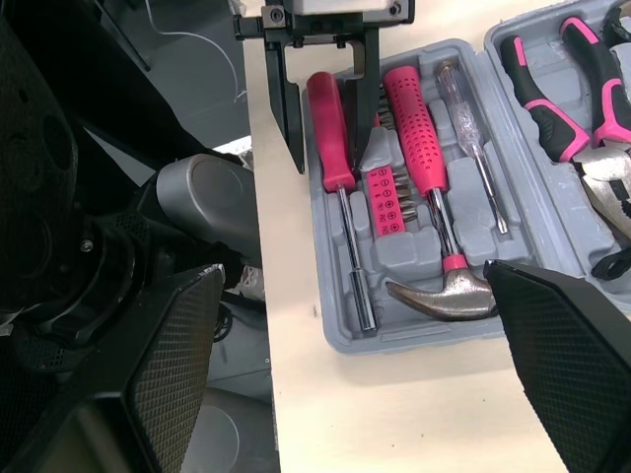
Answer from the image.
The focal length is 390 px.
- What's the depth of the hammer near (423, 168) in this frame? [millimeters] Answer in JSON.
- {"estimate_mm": 227}
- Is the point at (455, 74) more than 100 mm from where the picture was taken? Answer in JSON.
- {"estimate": true}
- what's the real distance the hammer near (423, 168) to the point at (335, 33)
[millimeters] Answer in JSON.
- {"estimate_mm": 88}
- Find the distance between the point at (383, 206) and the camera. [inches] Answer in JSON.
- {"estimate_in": 8.9}
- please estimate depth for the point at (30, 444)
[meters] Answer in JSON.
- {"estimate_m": 0.049}
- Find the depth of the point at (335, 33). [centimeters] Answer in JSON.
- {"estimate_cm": 19.8}
